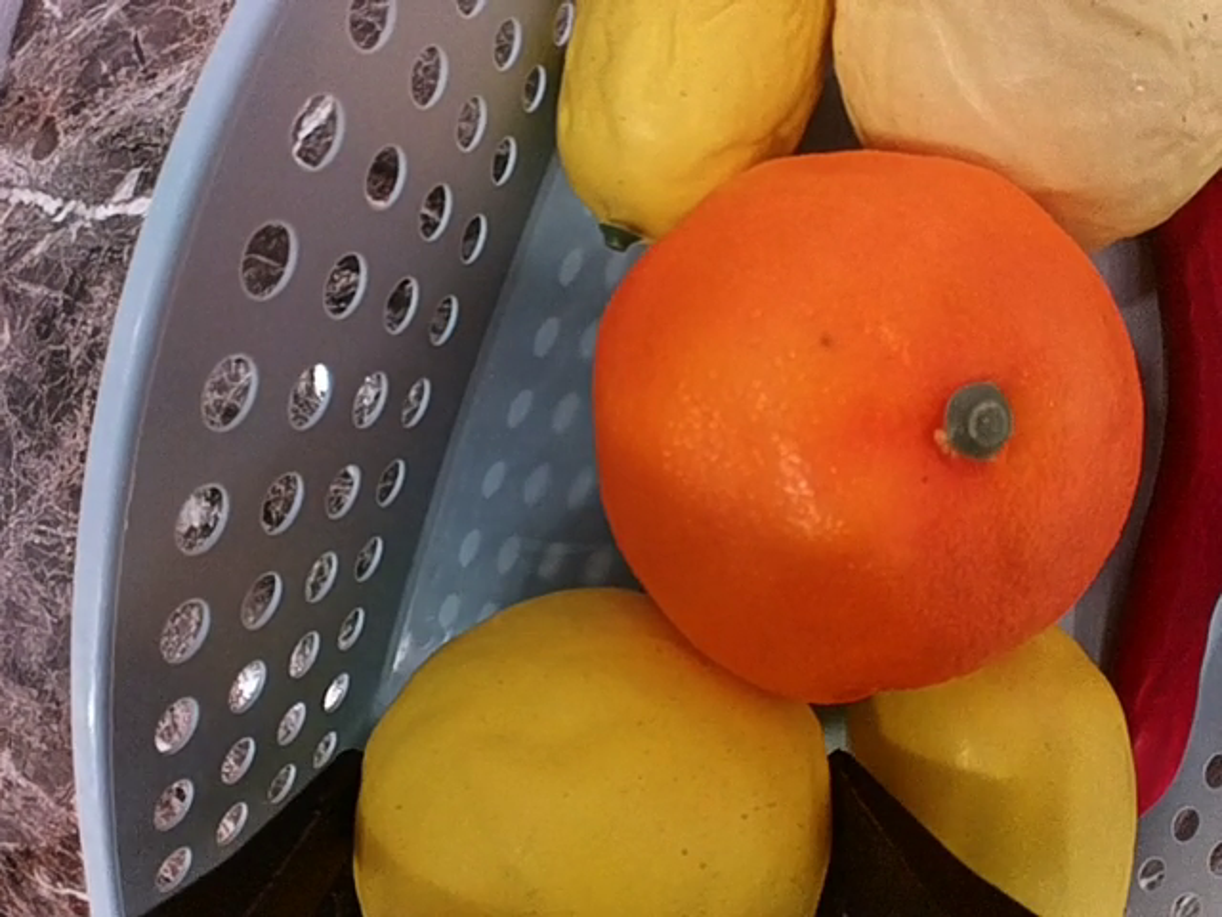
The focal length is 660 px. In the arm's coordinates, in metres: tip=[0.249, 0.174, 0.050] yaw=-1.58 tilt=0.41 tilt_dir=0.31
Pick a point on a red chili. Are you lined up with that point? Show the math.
Red chili: at (1156, 612)
Where the gripper would land: (619, 702)
Gap right in the image ≈ 0.113 m
Gap up in the image ≈ 0.020 m
Image right, in the arm's axes = (cos(yaw), sin(yaw)) = (cos(-1.58), sin(-1.58)) = (-0.009, -1.000)
Image up, in the arm's axes = (-sin(yaw), cos(yaw)) = (1.000, -0.009)
Move = gap right · image right + gap up · image up = 0.113 · (-0.009, -1.000) + 0.020 · (1.000, -0.009) = (0.019, -0.113) m
Target = tip + move = (0.249, 0.174) + (0.019, -0.113) = (0.268, 0.061) m
Length of the move = √(0.019² + (-0.113)²) = 0.115 m
Lined up (within 0.02 m)? 0.115 ≥ 0.02, so no
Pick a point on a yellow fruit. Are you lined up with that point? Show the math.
Yellow fruit: at (566, 765)
Where the gripper would land: (619, 702)
Gap right in the image ≈ 0.000 m
Gap up in the image ≈ 0.020 m, after correcting for the viewing angle (in raw pixels, the point is below the landing spot)
Image right, in the arm's axes = (cos(yaw), sin(yaw)) = (cos(-1.58), sin(-1.58)) = (-0.009, -1.000)
Image up, in the arm's axes = (-sin(yaw), cos(yaw)) = (1.000, -0.009)
Move = gap right · image right + gap up · image up = 0.000 · (-0.009, -1.000) + 0.020 · (1.000, -0.009) = (0.020, 0.000) m
Target = tip + move = (0.249, 0.174) + (0.020, 0.000) = (0.269, 0.174) m
Length of the move = √(0.020² + 0.000²) = 0.02000 m
Lined up (within 0.02 m)? 0.02000 ≥ 0.02, so no
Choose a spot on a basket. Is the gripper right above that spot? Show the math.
Basket: at (340, 449)
Where the gripper would land: (619, 702)
Gap right in the image ≈ -0.036 m
Gap up in the image ≈ 0.054 m
Image right, in the arm's axes = (cos(yaw), sin(yaw)) = (cos(-1.58), sin(-1.58)) = (-0.009, -1.000)
Image up, in the arm's axes = (-sin(yaw), cos(yaw)) = (1.000, -0.009)
Move = gap right · image right + gap up · image up = -0.036 · (-0.009, -1.000) + 0.054 · (1.000, -0.009) = (0.054, 0.036) m
Target = tip + move = (0.249, 0.174) + (0.054, 0.036) = (0.303, 0.210) m
Length of the move = √(0.054² + 0.036²) = 0.065 m
Lined up (within 0.02 m)? 0.065 ≥ 0.02, so no
